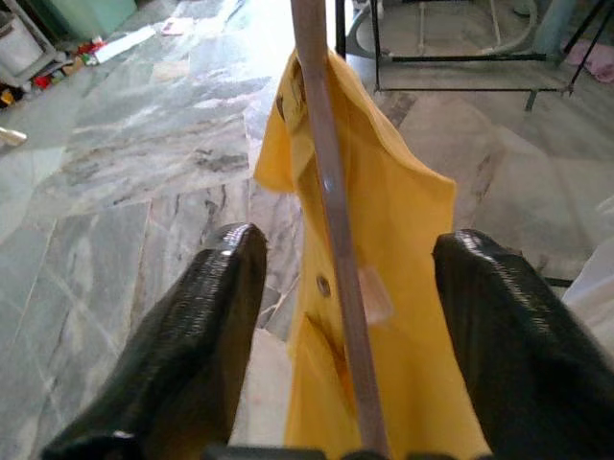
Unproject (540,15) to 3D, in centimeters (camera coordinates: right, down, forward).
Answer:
(75.3, -67.7, 124.4)

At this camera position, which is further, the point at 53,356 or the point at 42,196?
the point at 42,196

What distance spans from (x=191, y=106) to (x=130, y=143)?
243mm

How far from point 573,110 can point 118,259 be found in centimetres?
135.5

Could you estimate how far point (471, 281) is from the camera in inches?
3.10

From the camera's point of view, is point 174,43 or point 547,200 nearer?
point 547,200

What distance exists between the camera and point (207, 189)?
1159 mm

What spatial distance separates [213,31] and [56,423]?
4.852ft

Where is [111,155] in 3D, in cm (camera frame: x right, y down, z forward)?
(-64.9, -23.4, 129.0)

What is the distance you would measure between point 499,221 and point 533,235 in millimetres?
82

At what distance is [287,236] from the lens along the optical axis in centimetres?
103.7

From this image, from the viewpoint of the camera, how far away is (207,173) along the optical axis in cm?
119.4

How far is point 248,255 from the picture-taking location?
8.3 centimetres

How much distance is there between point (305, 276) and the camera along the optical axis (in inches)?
5.74

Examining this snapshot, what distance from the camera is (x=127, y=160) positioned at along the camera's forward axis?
4.155 feet

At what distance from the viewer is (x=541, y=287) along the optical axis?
0.067 meters
